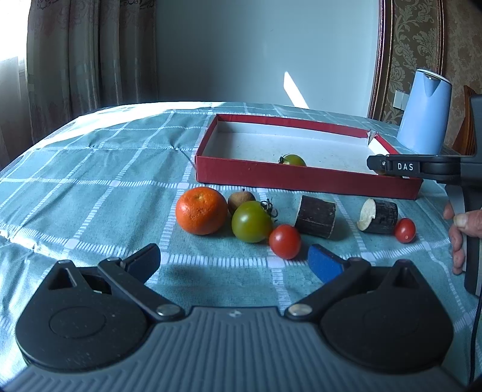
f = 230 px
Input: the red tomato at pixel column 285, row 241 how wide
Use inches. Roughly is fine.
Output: 1
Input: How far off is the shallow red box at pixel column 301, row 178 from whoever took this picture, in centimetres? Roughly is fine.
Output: 24
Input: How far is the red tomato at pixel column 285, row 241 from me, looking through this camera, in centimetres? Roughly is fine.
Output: 16
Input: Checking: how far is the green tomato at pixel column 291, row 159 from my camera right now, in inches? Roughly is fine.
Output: 10
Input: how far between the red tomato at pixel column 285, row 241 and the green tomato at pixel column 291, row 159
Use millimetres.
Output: 116
